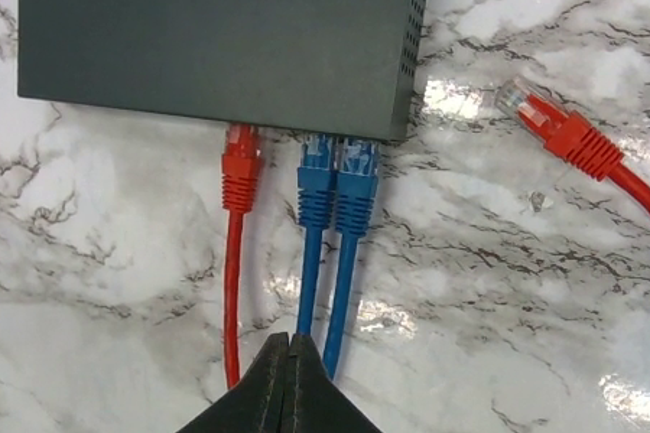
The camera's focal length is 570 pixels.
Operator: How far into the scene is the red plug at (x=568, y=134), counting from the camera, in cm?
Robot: Around 17.6 centimeters
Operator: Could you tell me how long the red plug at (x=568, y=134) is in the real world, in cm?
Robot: Around 4.3 centimeters
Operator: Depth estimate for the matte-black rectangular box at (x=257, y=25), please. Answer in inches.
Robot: Around 7.5 inches
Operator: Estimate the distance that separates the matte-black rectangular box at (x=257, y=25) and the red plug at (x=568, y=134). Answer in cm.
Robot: Around 10.7 centimeters
